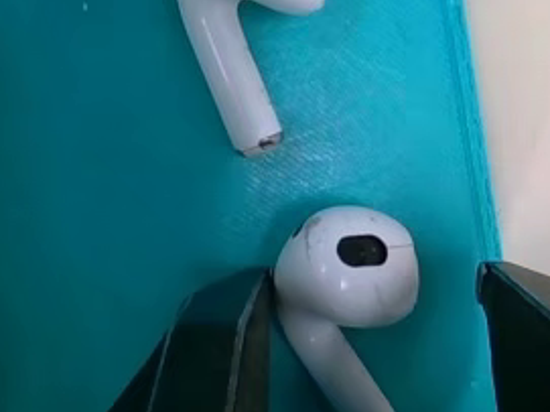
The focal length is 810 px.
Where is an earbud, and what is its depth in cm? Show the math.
Location: (346, 283)
Opposite edges: (327, 400), (358, 206)
Apparent size = sqrt((358 - 327)^2 + (400 - 206)^2) = 196 px
Real size ≈ 2.5 cm
Distance = focal length * real size / apparent size = 810 * 2.5 / 196 = 10.3 cm
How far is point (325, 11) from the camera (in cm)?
10.5
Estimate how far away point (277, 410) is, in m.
0.104
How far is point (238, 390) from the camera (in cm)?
7.0
